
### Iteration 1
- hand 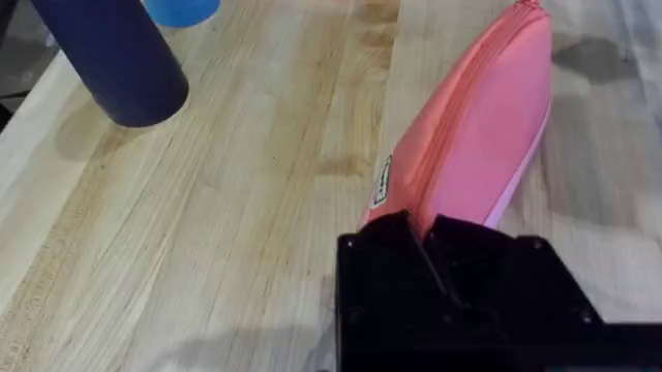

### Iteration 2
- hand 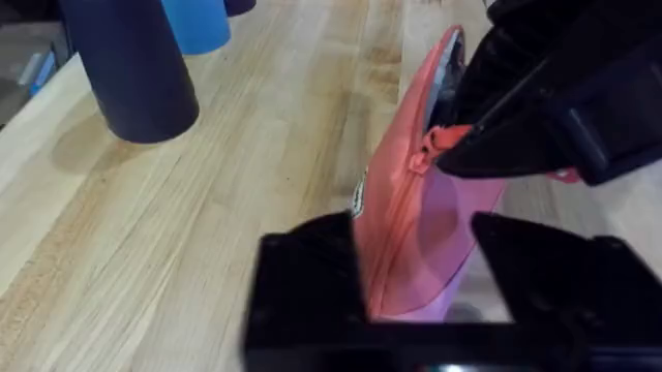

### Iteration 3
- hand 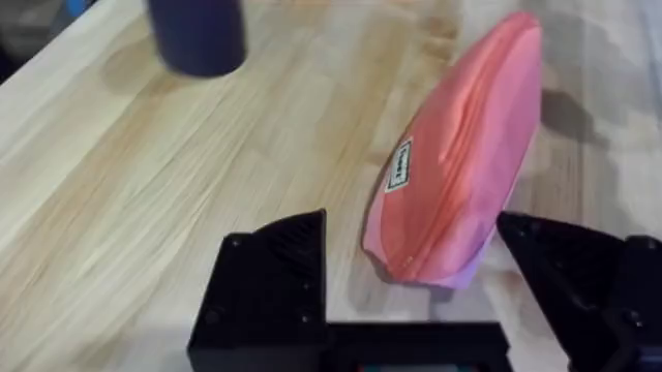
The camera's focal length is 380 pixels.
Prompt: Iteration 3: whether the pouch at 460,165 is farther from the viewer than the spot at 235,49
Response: no

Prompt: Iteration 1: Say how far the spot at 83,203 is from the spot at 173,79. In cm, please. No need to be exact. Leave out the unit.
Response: 12

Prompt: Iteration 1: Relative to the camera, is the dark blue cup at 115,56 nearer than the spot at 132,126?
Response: yes

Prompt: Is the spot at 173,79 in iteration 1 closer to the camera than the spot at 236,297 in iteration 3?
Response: no

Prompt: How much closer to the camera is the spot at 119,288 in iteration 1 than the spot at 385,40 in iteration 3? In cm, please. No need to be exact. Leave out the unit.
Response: 11

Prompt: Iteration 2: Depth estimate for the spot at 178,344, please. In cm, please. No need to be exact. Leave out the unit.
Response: 22

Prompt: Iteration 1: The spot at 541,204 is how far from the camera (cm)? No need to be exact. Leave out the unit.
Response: 29

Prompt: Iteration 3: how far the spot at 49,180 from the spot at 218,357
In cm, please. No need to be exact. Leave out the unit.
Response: 22

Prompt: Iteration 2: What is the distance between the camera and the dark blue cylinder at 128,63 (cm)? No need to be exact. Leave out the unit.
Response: 26

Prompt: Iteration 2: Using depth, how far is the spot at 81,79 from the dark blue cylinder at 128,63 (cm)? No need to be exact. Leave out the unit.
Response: 13

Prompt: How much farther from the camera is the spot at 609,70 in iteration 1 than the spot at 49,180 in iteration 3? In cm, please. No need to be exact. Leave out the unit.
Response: 10

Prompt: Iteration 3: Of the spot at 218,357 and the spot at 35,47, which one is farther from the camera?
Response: spot at 35,47

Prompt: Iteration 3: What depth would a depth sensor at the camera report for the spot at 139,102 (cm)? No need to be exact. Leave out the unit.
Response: 29

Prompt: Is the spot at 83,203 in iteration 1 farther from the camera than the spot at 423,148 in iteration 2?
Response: yes

